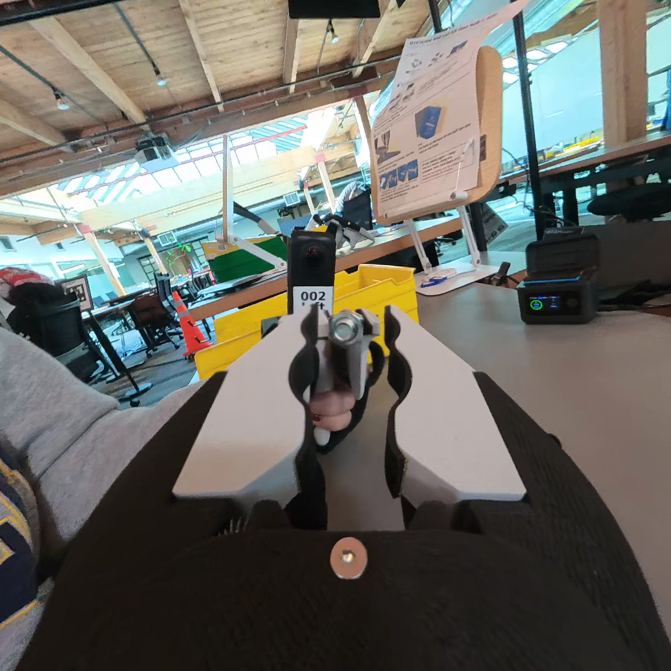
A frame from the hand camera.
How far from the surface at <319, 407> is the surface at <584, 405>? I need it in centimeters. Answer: approximately 20.6 cm
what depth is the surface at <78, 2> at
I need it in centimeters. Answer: approximately 256.3 cm
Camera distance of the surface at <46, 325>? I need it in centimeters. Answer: approximately 227.8 cm
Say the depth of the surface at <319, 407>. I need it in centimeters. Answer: approximately 24.8 cm
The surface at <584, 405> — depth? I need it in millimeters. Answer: approximately 240 mm
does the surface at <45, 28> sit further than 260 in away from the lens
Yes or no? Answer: no
